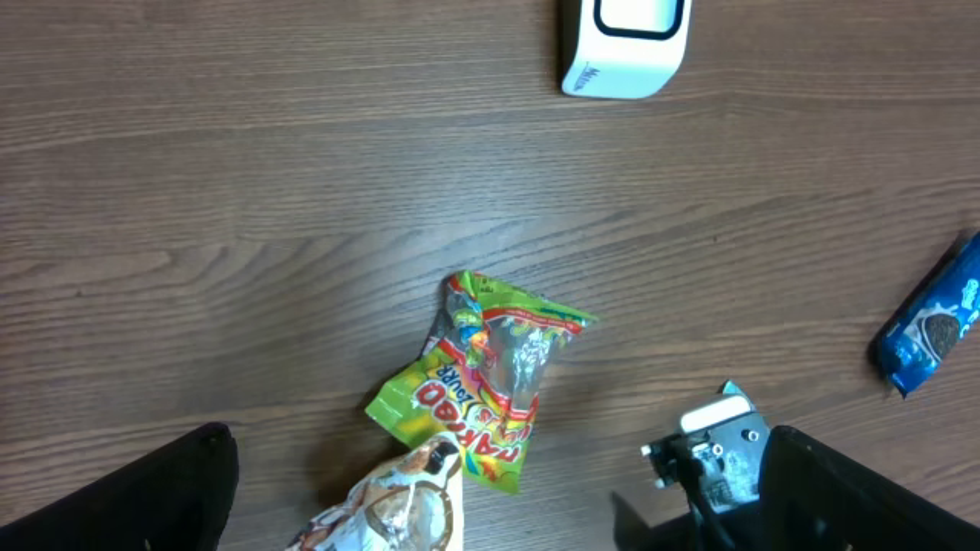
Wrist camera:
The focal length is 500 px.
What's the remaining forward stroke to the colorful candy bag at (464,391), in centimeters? 22.2 cm
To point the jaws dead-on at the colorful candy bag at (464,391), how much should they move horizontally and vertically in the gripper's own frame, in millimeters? left 21 mm; down 165 mm
